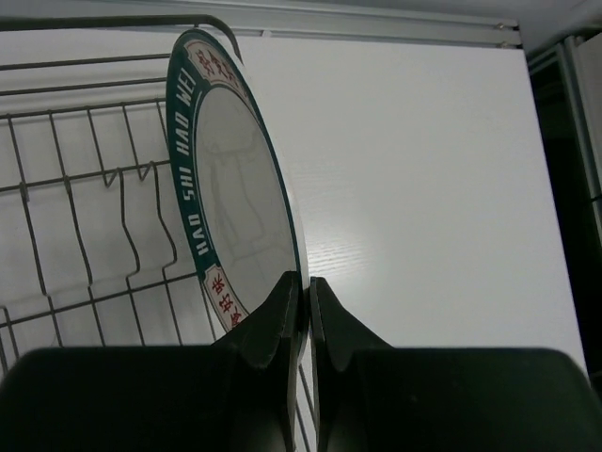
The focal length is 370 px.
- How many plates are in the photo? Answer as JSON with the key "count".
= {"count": 1}
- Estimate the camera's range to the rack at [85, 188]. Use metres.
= 0.341
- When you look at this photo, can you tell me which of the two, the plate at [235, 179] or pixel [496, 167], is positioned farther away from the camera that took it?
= pixel [496, 167]
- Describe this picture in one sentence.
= A black gripper is at a white plate with a green rim and red markings, which stands upright in a metal wire rack above a white surface.
